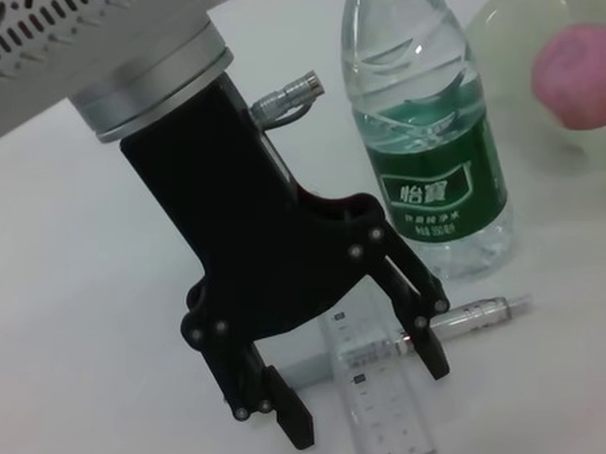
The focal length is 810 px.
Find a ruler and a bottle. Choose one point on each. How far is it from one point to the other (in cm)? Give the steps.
Ruler: pixel (388, 427), depth ~ 34.5 cm
Bottle: pixel (412, 82), depth ~ 34.6 cm
Gap across the image ~ 14.6 cm
Depth gap = 34.6 - 34.5 = 0.1 cm
Distance = sqrt(gap across the image**2 + depth gap**2) = sqrt(14.6**2 + 0.1**2) = 14.6 cm
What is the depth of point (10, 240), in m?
0.588
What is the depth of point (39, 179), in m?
0.653
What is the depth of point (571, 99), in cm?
43.5
